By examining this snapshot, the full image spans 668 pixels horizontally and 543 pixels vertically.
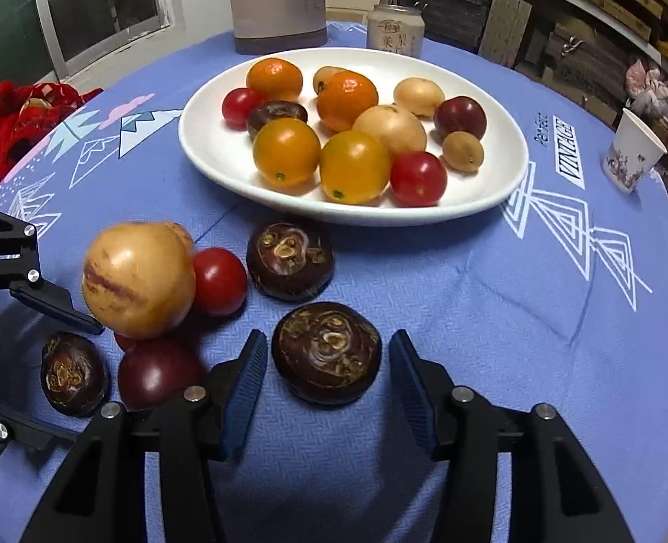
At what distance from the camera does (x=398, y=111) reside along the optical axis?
0.149 m

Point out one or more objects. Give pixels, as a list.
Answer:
- red cloth toy (19, 127)
- beige jug (276, 3)
- paper cup (630, 156)

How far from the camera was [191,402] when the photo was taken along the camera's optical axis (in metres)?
0.070

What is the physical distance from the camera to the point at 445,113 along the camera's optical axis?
0.175m

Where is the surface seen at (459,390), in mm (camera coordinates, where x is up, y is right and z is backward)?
(-35, 37, -77)

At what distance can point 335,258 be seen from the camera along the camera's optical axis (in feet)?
0.492

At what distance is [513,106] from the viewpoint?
0.272 m

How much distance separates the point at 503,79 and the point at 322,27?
0.969 feet

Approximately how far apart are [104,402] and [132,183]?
0.540ft

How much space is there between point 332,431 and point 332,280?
0.071m

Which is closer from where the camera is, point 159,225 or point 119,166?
point 159,225

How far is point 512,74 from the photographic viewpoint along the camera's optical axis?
34.9cm

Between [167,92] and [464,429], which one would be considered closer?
[464,429]

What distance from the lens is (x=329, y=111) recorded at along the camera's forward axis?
0.173 m

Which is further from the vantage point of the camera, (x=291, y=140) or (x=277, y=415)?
(x=291, y=140)

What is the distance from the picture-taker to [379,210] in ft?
0.385

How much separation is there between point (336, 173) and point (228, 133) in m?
0.113

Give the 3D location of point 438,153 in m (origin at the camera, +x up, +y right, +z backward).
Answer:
(0.085, 0.076, -0.192)
